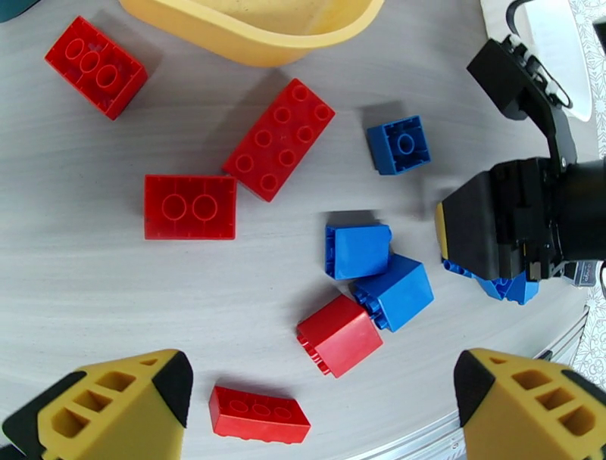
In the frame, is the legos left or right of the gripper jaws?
left

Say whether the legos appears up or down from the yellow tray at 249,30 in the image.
down

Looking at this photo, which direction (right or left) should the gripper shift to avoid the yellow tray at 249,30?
right

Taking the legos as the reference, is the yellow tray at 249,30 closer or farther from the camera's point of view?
closer

